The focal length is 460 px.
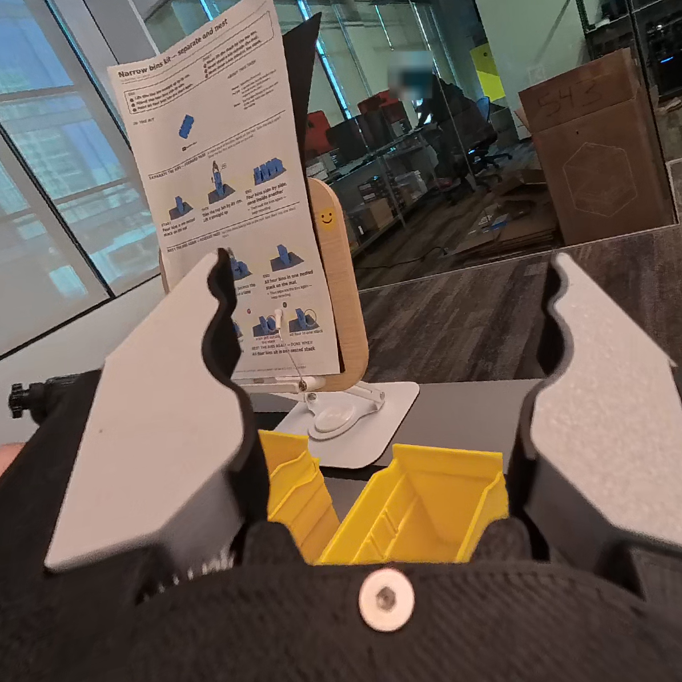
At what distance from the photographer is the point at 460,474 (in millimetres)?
390

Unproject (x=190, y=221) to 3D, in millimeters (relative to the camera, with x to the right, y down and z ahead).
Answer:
(-192, -163, 612)

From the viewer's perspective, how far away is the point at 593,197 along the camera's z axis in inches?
92.37

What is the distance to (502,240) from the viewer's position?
9.338 ft

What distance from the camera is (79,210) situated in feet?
10.569

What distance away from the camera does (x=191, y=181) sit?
596 millimetres

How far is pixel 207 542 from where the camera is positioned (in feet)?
0.245

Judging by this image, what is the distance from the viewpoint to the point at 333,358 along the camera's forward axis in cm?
50.3

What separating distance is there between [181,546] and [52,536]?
0.016 m

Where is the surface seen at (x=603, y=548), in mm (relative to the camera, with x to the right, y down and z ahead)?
(36, 27, 63)

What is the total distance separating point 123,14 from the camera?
307.2cm

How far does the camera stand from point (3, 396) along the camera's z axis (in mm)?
2823

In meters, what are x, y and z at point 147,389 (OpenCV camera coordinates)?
(-0.033, 0.007, 0.088)
